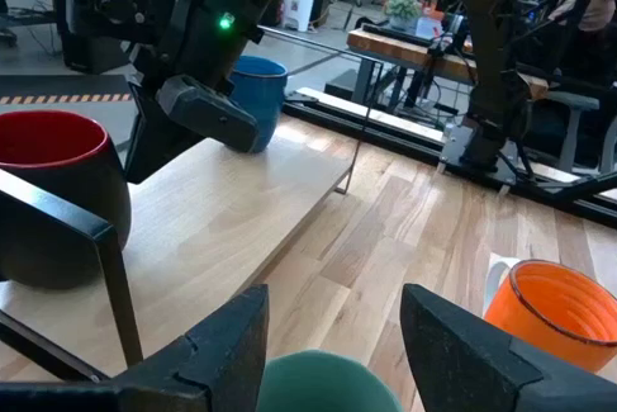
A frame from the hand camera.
Prompt: The orange mug located at <558, 327> stays put; if you carried the dark mug located at <51, 146> there, would you move it right or left across the image?
[A] right
[B] left
Response: A

Prompt: Hey, if I want the gripper to keep clear of the dark mug located at <51, 146>, should it head down or up in the picture?
[A] down
[B] up
Response: A

Prompt: Assuming the orange mug located at <558, 327> stays put, should the dark mug located at <51, 146> be carried down or up in the picture to reach it?
[A] down
[B] up
Response: A

Prompt: Is a 50cm forward movement of the gripper going to overshoot the dark mug located at <51, 146> with the fingertips?
[A] Yes
[B] No
Response: A

